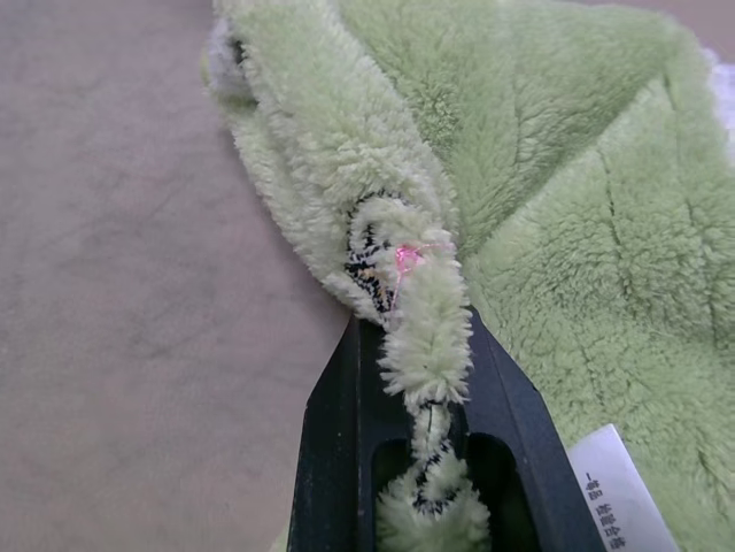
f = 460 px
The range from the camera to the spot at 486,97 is 9.2cm.
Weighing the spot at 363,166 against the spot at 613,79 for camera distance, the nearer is the spot at 363,166.
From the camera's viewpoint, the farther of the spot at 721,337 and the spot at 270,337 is the spot at 270,337.
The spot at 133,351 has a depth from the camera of 10.3cm.
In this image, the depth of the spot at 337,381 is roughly 6.5cm.
